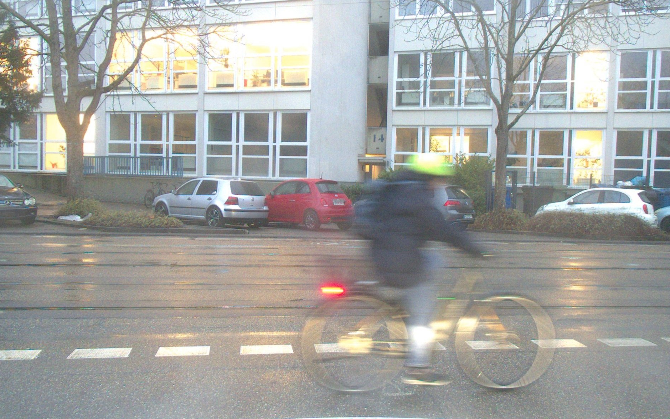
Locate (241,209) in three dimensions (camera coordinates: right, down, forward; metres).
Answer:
(-2.62, -0.01, 16.12)

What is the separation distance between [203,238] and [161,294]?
23.3ft

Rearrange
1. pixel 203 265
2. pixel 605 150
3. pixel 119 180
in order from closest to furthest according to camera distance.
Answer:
pixel 203 265, pixel 119 180, pixel 605 150

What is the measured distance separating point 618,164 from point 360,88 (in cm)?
1365

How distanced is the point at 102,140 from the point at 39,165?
4110 millimetres

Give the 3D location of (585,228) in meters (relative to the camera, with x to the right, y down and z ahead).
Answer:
(7.44, 0.52, 17.07)

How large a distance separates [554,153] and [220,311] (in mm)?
27036

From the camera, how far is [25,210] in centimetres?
1517

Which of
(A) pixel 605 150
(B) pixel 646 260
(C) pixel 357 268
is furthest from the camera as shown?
(A) pixel 605 150

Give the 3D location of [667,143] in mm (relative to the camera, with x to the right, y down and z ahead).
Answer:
(17468, -3283, 30127)

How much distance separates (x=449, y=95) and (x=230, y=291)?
24.7m

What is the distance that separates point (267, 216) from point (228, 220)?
124 cm

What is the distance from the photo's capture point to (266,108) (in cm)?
2539

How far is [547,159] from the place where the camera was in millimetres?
29950

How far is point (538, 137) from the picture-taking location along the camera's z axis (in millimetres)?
30019

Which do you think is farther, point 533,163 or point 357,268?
point 533,163

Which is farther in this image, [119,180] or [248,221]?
[119,180]

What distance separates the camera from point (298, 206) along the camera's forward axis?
56.5ft

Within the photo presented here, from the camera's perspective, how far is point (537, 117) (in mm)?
29947

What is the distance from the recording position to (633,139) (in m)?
32.6

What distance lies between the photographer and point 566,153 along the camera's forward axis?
29.6 meters

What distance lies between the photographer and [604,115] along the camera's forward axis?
28.9 m
